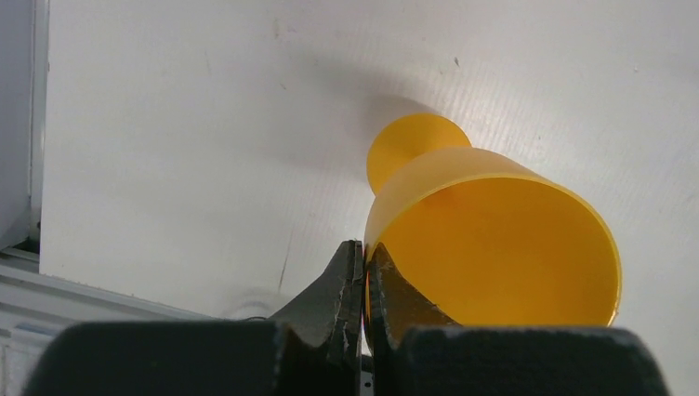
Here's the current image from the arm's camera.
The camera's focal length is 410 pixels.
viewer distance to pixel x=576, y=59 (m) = 0.295
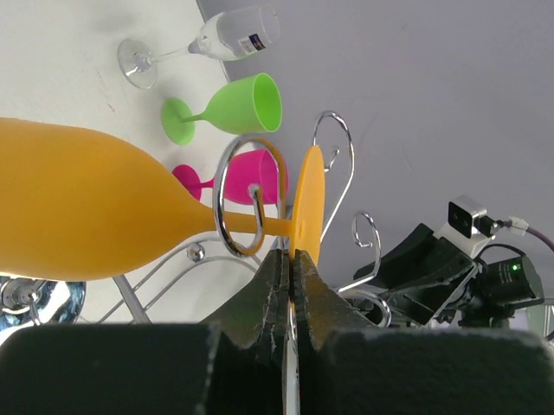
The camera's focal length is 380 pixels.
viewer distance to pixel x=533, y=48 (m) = 0.617
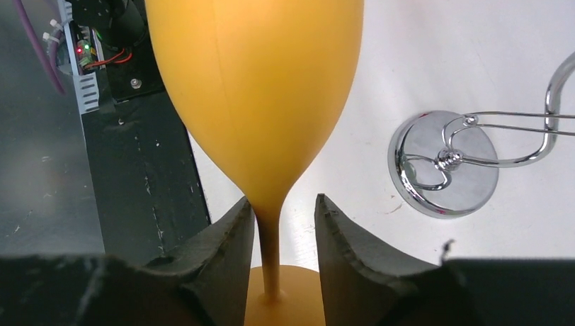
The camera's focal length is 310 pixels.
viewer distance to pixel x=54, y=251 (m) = 0.366
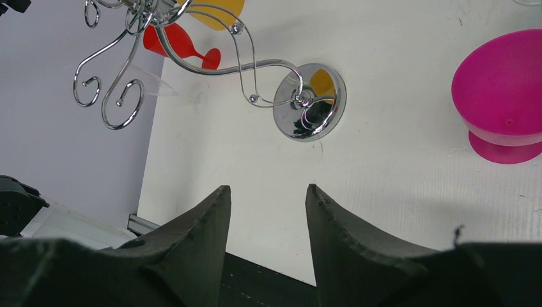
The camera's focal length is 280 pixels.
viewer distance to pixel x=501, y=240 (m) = 0.318
